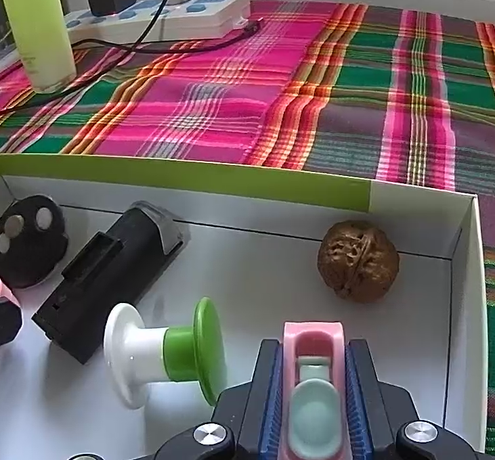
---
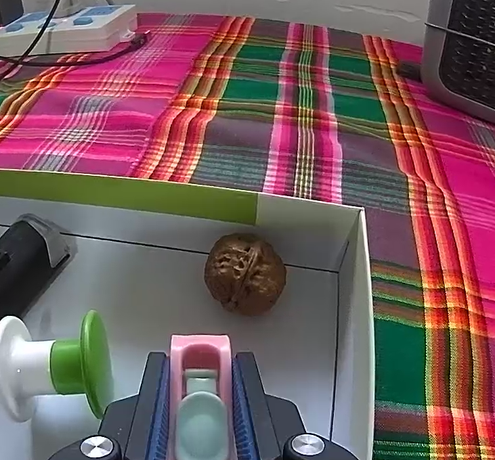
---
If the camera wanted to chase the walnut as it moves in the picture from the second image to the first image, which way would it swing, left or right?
right
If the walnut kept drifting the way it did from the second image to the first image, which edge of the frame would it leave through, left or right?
right
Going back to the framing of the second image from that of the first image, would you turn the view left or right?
right
